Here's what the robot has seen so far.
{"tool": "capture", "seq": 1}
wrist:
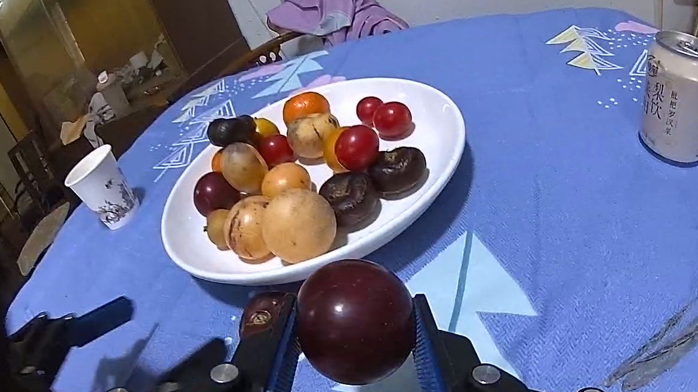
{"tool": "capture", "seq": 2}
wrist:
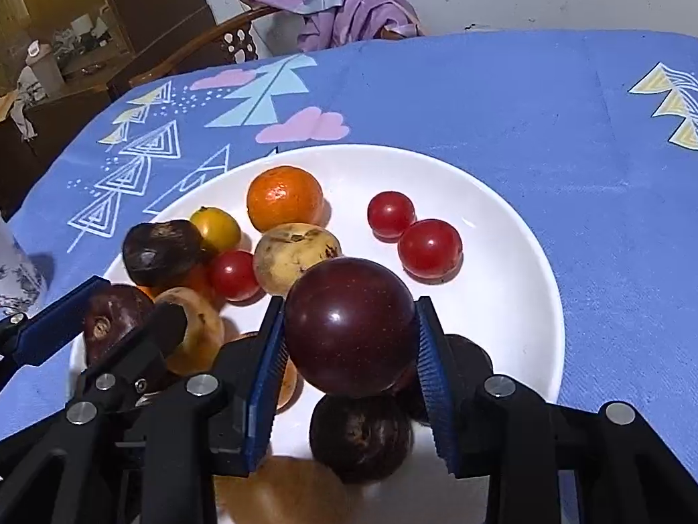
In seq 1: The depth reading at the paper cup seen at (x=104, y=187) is 13.6 in.
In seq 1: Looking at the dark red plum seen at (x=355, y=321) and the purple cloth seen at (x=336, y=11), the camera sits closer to the dark red plum.
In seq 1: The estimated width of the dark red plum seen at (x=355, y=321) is 1.4 in.
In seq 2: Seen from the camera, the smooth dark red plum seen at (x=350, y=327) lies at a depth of 3.9 in.
